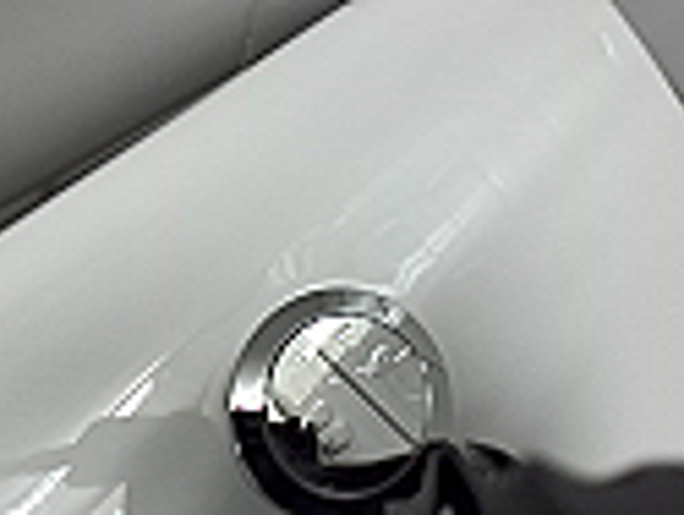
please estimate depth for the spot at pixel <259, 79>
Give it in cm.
The depth is 15.9 cm.
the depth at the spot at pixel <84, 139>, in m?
Estimated at 0.156 m.
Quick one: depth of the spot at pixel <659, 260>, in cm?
About 18.8 cm from the camera.
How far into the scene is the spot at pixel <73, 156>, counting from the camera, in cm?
Its depth is about 15.8 cm.
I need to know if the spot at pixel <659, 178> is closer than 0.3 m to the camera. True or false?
true
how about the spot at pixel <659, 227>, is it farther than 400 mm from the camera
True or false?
false
